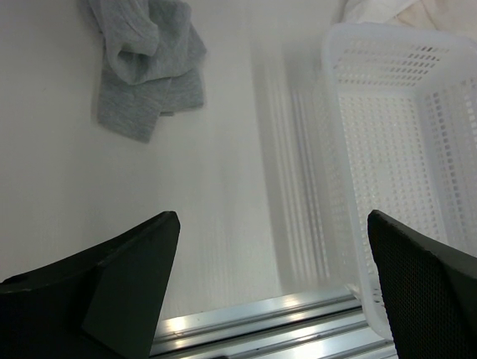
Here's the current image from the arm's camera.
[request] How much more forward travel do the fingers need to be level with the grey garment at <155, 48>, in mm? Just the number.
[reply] 202
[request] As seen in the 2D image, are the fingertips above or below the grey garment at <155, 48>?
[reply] below
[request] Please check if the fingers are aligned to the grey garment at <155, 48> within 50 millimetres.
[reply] no
